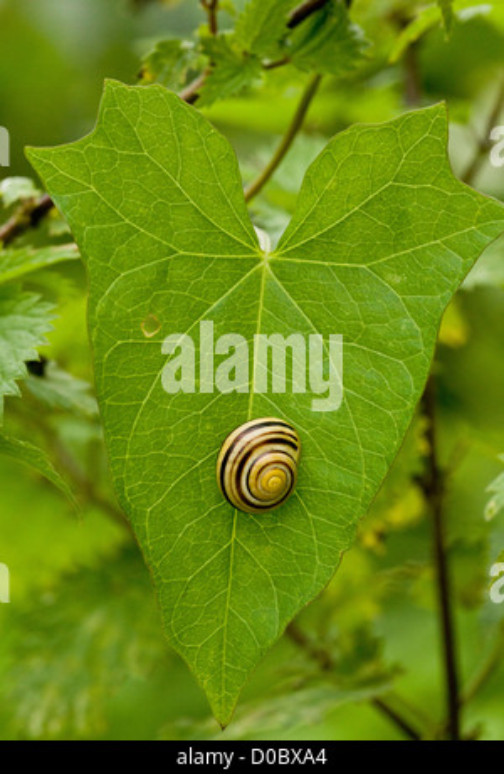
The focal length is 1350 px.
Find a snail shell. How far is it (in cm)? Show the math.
Position in the image: (259, 465)
Edges: (241, 509), (278, 420)
Size in the image = √((278 - 241)² + (509 - 420)²) = 96 px
Actual size ≈ 1.9 cm
Depth = focal length × actual size / size in the image = 1350 × 1.9 / 96 = 26.7 cm
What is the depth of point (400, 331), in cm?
27.0
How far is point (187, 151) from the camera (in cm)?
27.4
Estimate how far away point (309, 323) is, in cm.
27.5
